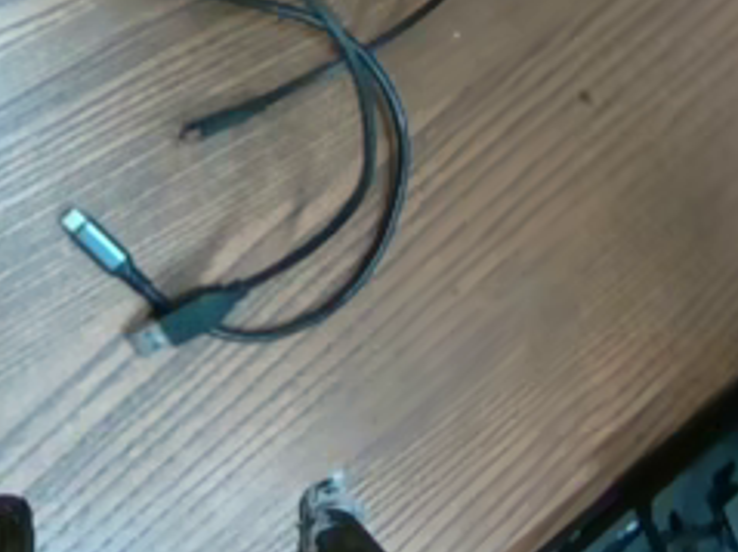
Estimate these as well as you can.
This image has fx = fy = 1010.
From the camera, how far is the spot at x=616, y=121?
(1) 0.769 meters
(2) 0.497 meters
2
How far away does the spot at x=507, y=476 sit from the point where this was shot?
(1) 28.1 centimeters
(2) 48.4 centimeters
2
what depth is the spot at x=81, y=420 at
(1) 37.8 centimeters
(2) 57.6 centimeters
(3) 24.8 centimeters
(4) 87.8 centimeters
1
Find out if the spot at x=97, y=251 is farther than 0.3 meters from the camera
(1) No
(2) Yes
2
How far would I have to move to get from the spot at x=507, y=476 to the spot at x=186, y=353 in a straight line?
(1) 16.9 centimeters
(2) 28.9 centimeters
1
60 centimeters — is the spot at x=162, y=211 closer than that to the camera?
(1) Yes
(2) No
1
